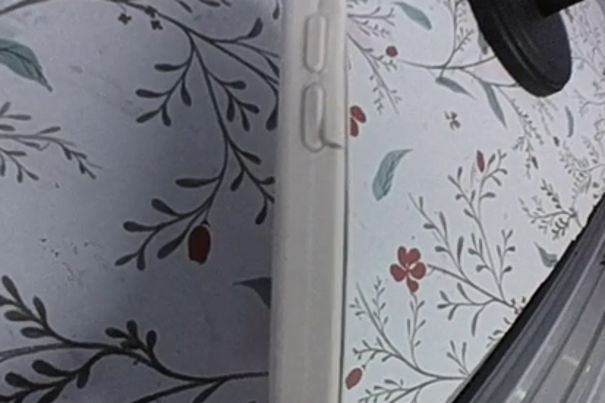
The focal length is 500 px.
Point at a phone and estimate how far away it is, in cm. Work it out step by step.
Position in the image: (306, 340)
Opposite edges: (274, 218), (344, 221)
Apparent span = √((344 − 274)² + (221 − 218)²) = 70 px
True span ≈ 1.1 cm
Distance from the camera = focal length × true span / apparent span = 500 × 1.1 / 70 = 7.9 cm
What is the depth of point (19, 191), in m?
0.113
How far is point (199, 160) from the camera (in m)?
0.145
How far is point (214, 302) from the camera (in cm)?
13.9
